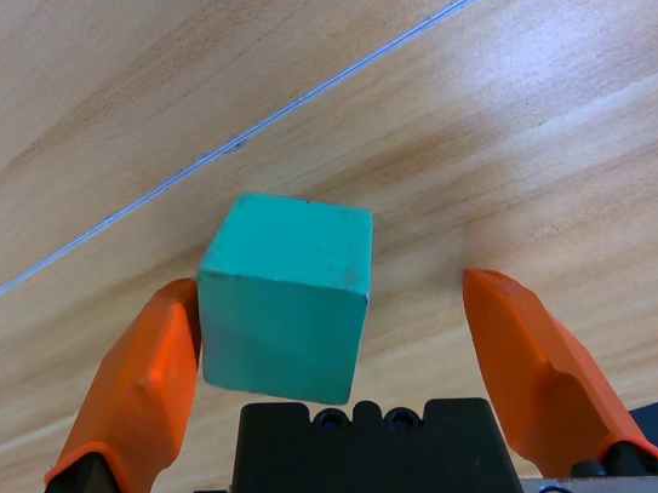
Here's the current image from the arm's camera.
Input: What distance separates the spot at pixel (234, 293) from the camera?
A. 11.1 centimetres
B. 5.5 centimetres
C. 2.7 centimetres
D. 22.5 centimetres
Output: A
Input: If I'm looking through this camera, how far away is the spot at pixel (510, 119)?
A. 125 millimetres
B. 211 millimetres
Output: A
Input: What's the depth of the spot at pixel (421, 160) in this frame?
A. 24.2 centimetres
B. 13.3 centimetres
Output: B
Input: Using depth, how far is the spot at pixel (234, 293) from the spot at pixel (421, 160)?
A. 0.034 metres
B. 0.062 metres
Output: B
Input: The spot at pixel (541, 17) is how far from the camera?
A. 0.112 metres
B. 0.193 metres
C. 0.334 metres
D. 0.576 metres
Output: A
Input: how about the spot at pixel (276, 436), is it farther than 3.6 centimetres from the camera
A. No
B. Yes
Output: B
